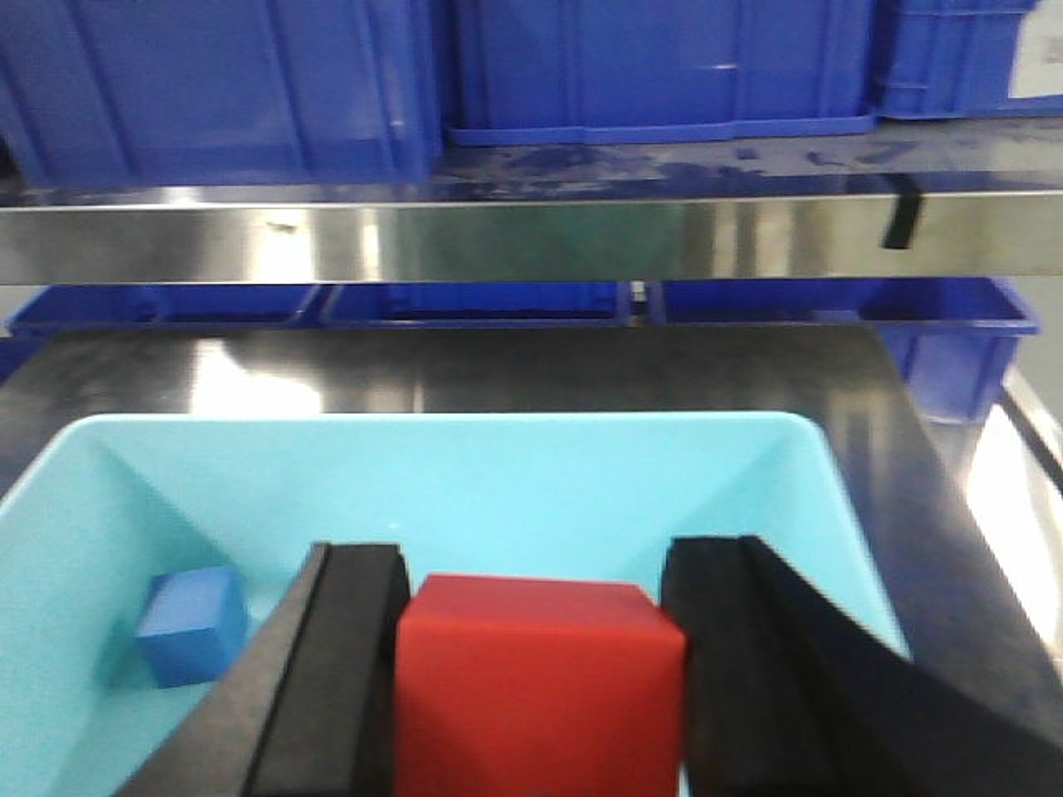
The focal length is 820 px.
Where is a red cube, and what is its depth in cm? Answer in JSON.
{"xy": [540, 688], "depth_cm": 9.6}
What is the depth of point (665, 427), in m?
0.348
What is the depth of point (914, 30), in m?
0.668
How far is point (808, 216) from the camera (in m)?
0.537
